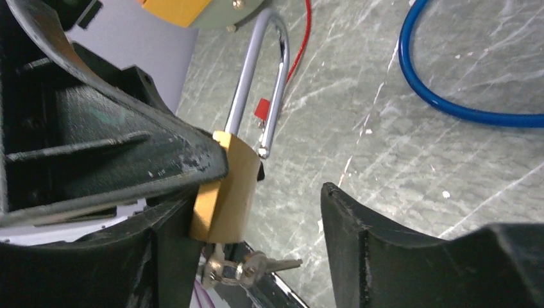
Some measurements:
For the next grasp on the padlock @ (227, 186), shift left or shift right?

left

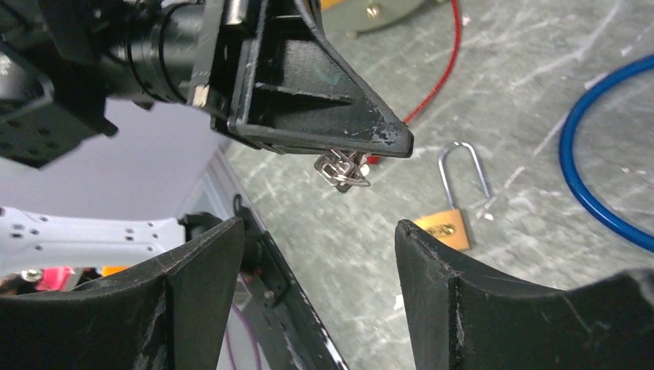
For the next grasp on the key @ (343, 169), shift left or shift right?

right

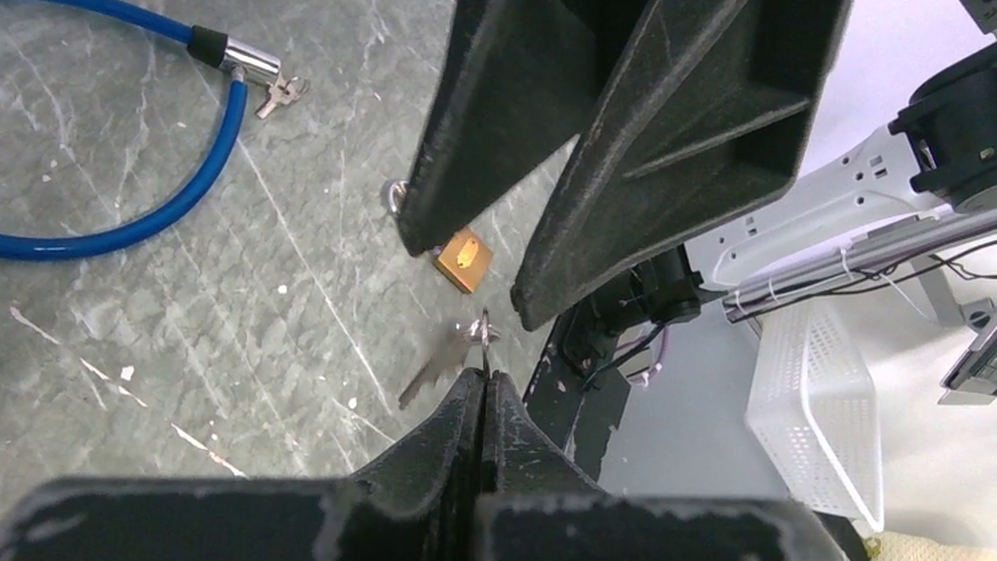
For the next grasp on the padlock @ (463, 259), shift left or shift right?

left

